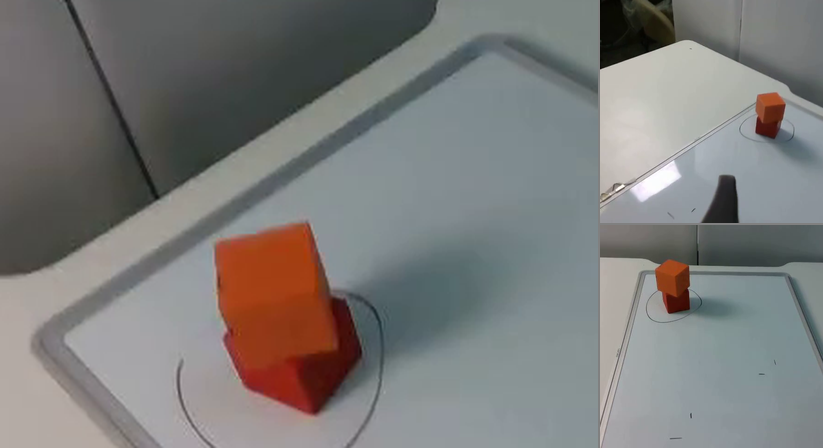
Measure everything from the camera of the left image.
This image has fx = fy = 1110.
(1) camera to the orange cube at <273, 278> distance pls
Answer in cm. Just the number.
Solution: 54.2
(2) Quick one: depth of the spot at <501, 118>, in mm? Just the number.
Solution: 745
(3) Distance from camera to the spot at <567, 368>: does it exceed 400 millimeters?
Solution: Yes
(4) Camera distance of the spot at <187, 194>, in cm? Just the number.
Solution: 76.1
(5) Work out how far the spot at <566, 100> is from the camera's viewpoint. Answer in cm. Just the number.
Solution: 74.4
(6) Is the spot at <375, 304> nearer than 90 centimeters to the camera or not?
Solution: Yes
